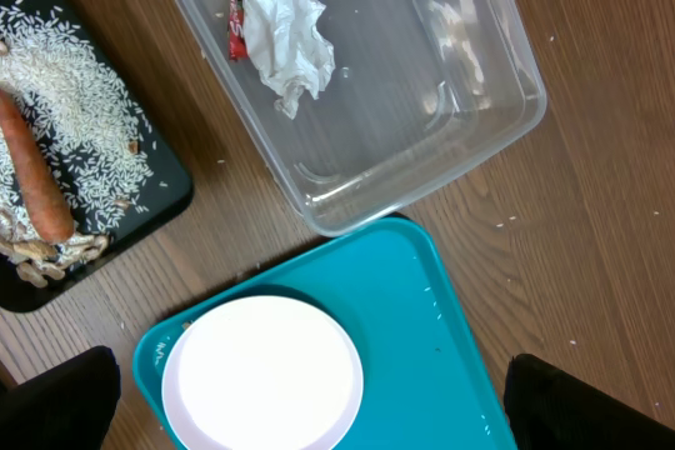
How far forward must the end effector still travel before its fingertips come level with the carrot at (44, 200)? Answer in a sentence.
For the fingertips to be even with the carrot at (44, 200), the arm must advance 21.7 centimetres.
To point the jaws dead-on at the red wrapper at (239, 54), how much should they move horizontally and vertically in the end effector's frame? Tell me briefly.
You'd move 6.0 centimetres left and 5.4 centimetres up.
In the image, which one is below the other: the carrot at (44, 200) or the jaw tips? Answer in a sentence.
The jaw tips appear below the carrot at (44, 200) in the image.
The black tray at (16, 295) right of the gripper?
no
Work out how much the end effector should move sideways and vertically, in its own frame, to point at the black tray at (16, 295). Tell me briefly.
It's 24.9 centimetres left and 12.8 centimetres down.
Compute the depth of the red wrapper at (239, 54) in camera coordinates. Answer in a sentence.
The red wrapper at (239, 54) appears at a camera distance of 32.1 centimetres.
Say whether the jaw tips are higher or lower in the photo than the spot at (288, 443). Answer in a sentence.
The jaw tips are higher in the photo.
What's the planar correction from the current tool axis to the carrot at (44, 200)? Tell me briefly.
Move the gripper 20.9 centimetres left and 4.7 centimetres down.
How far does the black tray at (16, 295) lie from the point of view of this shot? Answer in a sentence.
Measured from the camera, the black tray at (16, 295) is 33.7 centimetres away.
